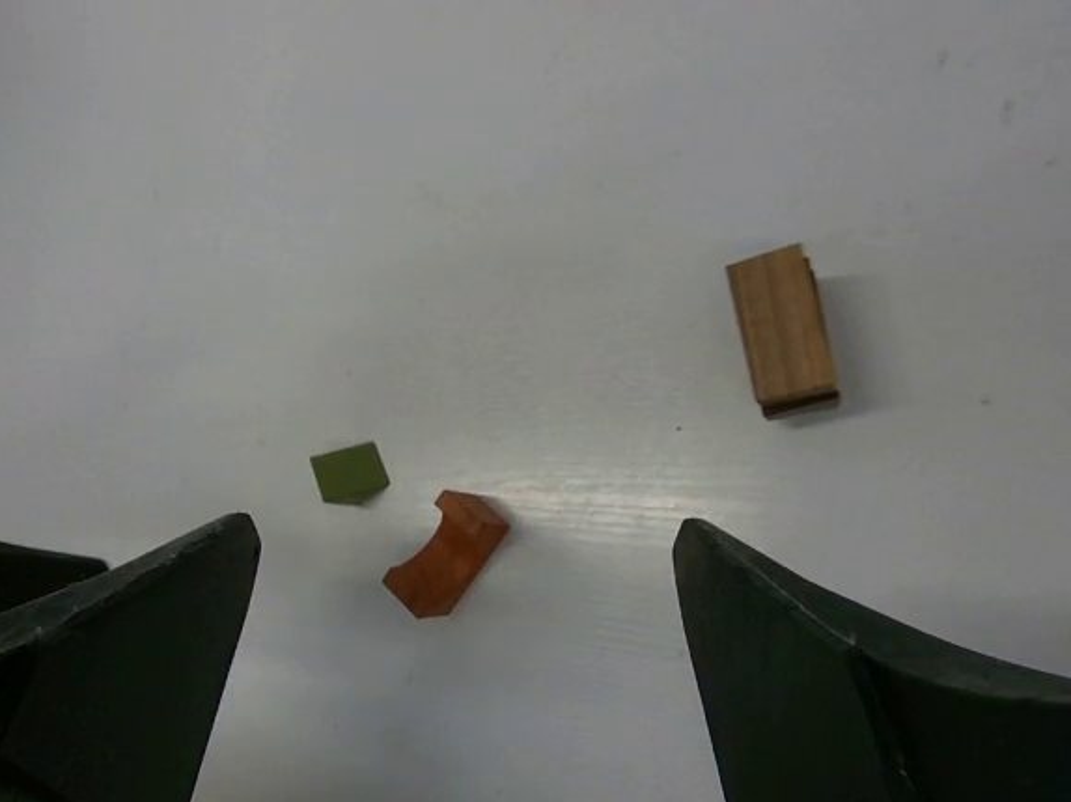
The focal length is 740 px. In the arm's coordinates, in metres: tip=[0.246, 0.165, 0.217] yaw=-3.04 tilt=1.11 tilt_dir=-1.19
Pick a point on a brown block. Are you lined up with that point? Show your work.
Brown block: at (775, 288)
Spot straight below the gripper: (701, 552)
Gap right in the picture ≈ 0.042 m
Gap up in the picture ≈ 0.101 m
Picture right, in the arm's axes = (cos(yaw), sin(yaw)) = (cos(-3.04), sin(-3.04)) = (-0.995, -0.101)
Picture up, in the arm's axes = (-sin(yaw), cos(yaw)) = (0.101, -0.995)
Move = gap right × picture right + gap up × picture up = 0.042 × (-0.995, -0.101) + 0.101 × (0.101, -0.995) = (-0.032, -0.105) m
Target = tip + move = (0.246, 0.165) + (-0.032, -0.105) = (0.214, 0.060) m
Distance to move = √((-0.032)² + (-0.105)²) = 0.110 m
Lined up (within 0.02 m)? 0.110 ≥ 0.02, so no
